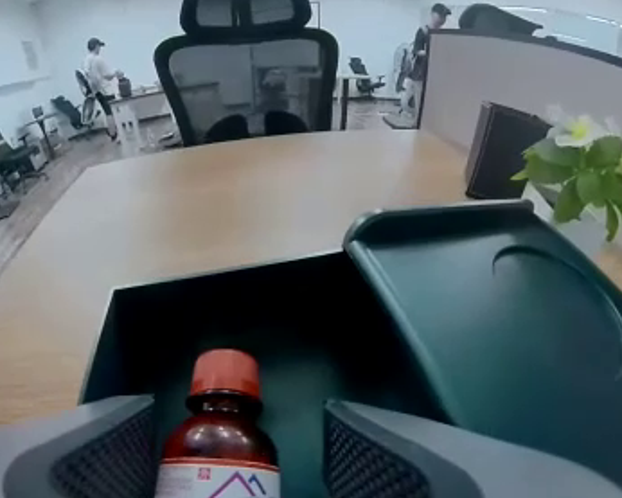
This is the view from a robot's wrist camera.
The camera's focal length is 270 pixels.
In the real scene, the spot at (18, 333) and the spot at (189, 213) are separated by 22 centimeters, point to point.
Checking the spot at (428, 78) against the spot at (117, 241), the one with less depth is the spot at (117, 241).
Between the spot at (148, 38) and the spot at (234, 222), the one closer to the camera is the spot at (234, 222).
